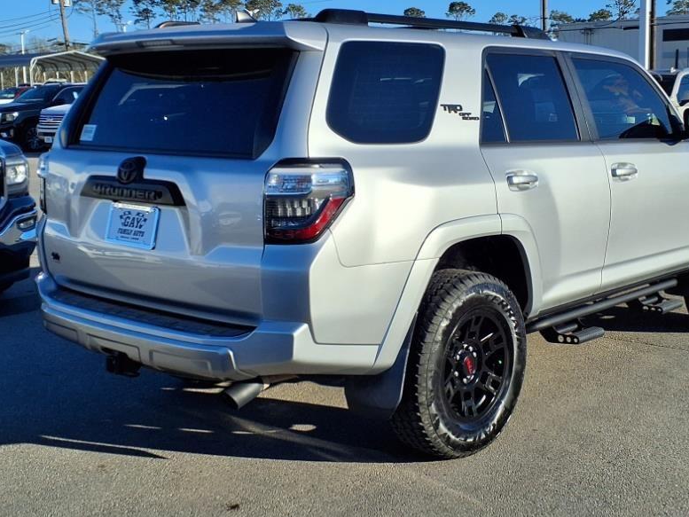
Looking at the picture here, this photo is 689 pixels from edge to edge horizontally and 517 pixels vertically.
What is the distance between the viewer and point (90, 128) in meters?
4.26

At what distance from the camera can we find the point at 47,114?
862 inches

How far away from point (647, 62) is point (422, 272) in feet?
84.0

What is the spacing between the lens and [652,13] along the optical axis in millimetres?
32768

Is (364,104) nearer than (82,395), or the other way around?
(364,104)

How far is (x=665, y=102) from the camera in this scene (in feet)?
18.0

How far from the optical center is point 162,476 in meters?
3.97

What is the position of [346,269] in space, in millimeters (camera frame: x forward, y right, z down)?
(3430, 7, 40)

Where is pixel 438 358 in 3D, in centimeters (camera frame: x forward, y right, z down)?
(381, 40, 43)

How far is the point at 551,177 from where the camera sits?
4375 millimetres

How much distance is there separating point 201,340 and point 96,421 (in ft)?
4.73

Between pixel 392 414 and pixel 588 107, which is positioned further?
pixel 588 107

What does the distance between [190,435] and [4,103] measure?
79.7 feet

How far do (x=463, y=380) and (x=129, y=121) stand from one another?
6.29 ft

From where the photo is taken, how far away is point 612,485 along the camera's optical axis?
375 centimetres

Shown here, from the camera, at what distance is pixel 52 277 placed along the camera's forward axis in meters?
4.33

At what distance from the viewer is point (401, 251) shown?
142 inches

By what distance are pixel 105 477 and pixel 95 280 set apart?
86 centimetres

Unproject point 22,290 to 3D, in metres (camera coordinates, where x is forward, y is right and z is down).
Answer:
(7.70, -2.72, 0.27)

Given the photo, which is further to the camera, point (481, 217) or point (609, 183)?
point (609, 183)

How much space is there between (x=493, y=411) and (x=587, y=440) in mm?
488
